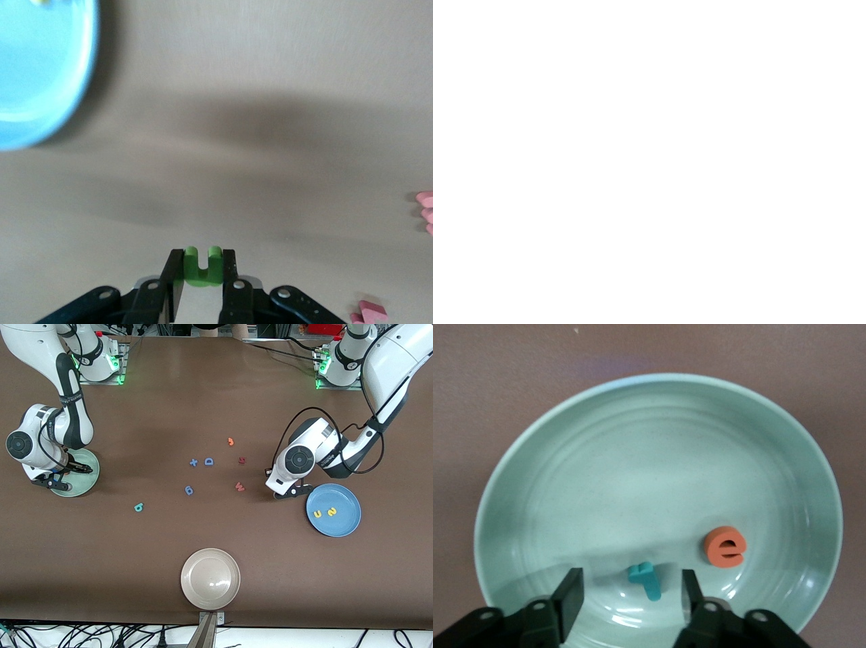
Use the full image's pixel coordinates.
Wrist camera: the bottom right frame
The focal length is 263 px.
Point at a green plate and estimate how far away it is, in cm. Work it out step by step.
Pixel: (569, 458)
Edges: (478, 511), (841, 511)
Size in pixels = 841 - 478 = 363 px
True size ~ 18.7 cm
Distance from the camera = focal length * true size / size in pixels = 263 * 18.7 / 363 = 13.5 cm
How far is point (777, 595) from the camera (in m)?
0.170
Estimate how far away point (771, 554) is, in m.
0.167
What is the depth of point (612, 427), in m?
0.137
